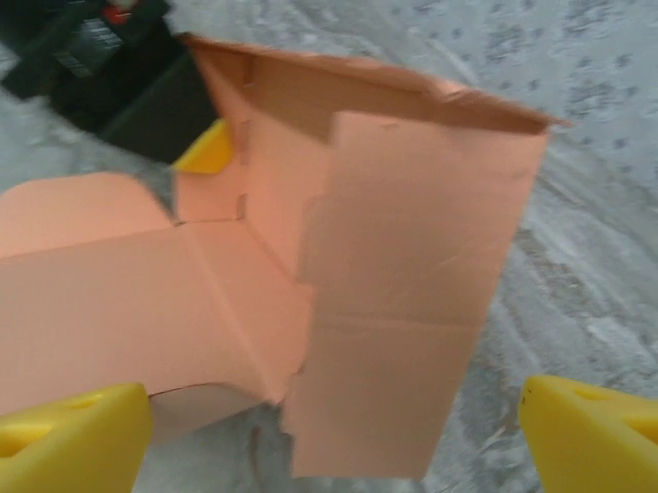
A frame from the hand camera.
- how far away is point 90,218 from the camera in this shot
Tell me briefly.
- Point 90,218 appears at a camera distance of 21.0 centimeters.
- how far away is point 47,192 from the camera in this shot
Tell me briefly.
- Point 47,192 appears at a camera distance of 21.1 centimeters.
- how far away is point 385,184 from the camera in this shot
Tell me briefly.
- Point 385,184 appears at a camera distance of 7.1 centimeters.
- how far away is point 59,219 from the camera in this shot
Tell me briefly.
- Point 59,219 appears at a camera distance of 20.3 centimeters.
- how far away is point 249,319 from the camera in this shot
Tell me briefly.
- Point 249,319 appears at a camera distance of 17.3 centimeters.
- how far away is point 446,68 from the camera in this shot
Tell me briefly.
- Point 446,68 appears at a camera distance of 46.8 centimeters.
